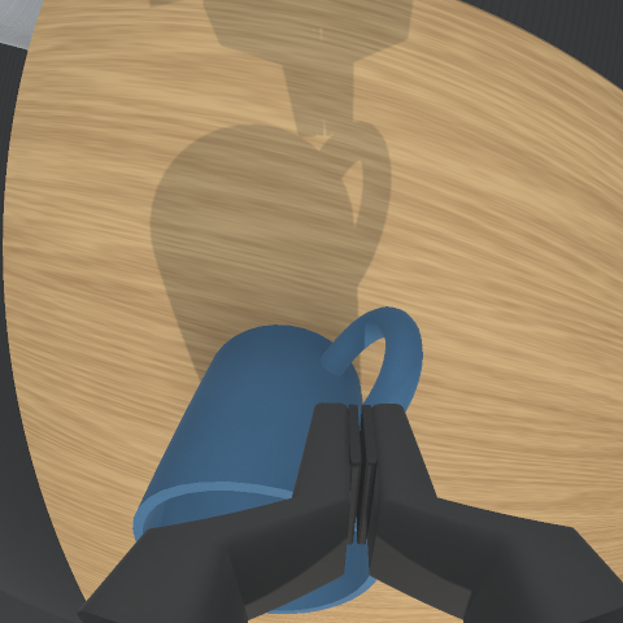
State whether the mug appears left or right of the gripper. left
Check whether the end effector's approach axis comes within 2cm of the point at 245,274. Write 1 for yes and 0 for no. 0
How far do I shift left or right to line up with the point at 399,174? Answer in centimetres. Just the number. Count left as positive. -1.8
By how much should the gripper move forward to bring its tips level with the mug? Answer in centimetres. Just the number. 1.8
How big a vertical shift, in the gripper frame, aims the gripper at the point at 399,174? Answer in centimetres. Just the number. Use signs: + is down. -5.5
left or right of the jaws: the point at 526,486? right
